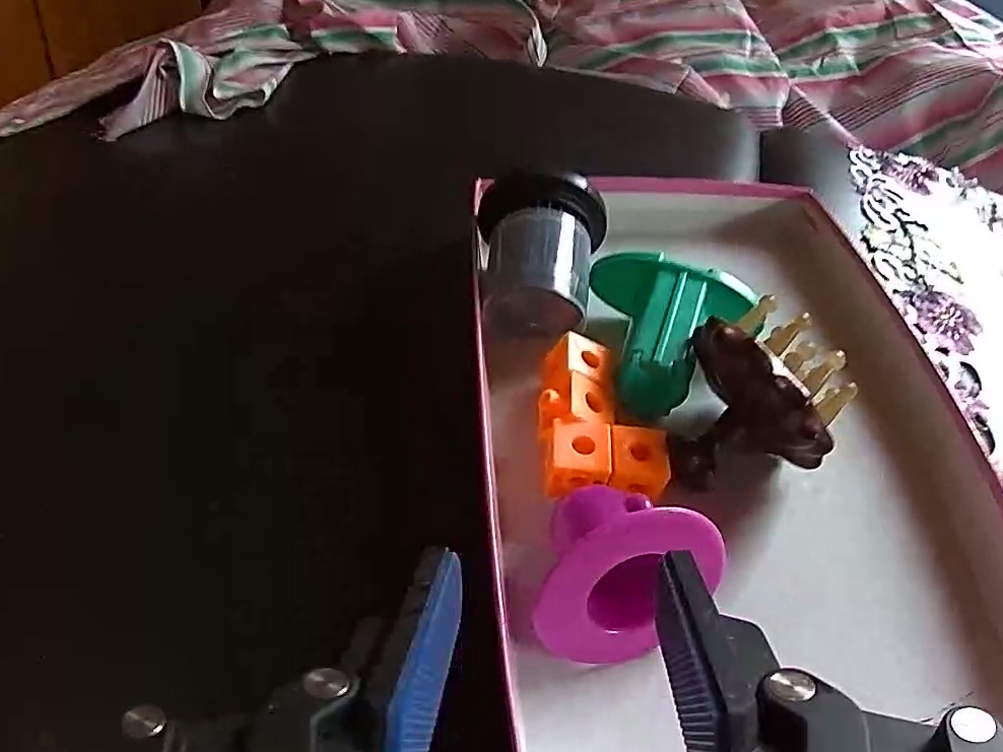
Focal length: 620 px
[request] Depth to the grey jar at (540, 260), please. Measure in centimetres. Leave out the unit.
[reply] 23.7
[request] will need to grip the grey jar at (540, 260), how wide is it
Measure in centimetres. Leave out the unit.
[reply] 4.3
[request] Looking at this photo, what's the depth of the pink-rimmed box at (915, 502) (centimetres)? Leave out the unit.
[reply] 22.2
